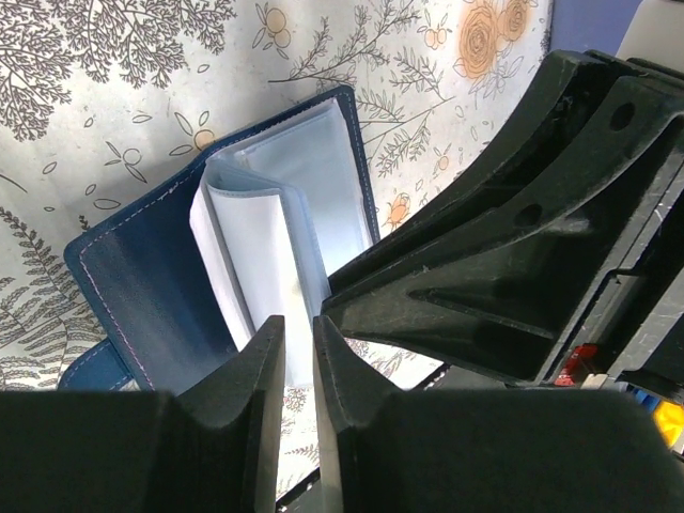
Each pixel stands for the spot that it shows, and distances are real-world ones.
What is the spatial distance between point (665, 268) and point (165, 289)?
180 mm

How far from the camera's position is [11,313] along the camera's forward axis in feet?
0.522

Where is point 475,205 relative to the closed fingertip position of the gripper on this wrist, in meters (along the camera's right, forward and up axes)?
(0.060, 0.018, 0.038)

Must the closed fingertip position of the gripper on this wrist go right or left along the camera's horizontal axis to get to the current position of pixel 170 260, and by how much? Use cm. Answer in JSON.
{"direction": "left", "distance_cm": 6.0}

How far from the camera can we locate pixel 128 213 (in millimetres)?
177

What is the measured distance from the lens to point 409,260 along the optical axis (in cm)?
15.5

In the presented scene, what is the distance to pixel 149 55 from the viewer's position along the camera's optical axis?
0.167 metres

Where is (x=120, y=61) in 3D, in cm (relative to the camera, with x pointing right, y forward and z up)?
(-8.1, 16.1, 7.1)

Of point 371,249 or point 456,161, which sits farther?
point 456,161

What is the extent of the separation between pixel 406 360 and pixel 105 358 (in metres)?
0.220

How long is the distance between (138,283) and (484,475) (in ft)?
0.598

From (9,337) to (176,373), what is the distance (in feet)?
0.235

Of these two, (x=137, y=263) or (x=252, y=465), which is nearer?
(x=252, y=465)

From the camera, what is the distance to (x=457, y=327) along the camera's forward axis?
0.166m

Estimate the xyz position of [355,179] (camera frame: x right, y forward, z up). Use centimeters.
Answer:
(0.7, 25.1, 4.2)

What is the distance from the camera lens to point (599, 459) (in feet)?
0.106

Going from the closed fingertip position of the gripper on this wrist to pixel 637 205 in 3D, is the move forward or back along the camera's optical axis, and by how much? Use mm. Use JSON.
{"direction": "back", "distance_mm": 22}

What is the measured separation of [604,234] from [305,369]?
4.54 inches

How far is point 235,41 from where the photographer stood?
18.9cm

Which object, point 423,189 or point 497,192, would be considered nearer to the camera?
point 497,192

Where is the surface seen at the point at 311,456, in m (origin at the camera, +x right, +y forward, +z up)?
(-0.021, 0.303, -0.133)

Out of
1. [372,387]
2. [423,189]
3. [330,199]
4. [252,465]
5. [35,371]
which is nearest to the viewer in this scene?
[252,465]

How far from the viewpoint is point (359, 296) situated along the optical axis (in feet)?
0.515

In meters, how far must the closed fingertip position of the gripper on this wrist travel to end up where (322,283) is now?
0.023

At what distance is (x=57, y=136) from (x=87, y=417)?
157 millimetres

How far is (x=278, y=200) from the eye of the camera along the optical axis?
5.71 inches

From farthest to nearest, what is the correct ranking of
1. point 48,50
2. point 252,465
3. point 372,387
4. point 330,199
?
point 330,199 > point 48,50 > point 372,387 > point 252,465
